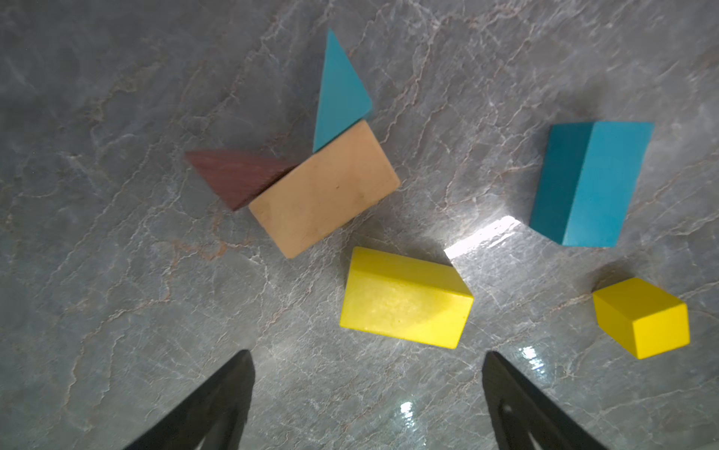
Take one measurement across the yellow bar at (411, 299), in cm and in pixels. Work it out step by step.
Physical span ≈ 5.6 cm
Endpoints: (346, 286), (470, 311)
Span in the image = √((470 - 346)² + (311 - 286)²) = 126 px
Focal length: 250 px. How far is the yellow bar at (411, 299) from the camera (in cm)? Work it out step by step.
Distance from the camera = focal length × physical span / span in the image = 250 × 5.6 / 126 = 11.1 cm
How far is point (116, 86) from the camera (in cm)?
11.7
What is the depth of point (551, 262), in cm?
14.1
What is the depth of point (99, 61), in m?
0.114
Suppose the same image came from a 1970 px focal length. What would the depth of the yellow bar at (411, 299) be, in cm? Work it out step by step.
Distance from the camera = focal length × physical span / span in the image = 1970 × 5.6 / 126 = 87.6 cm
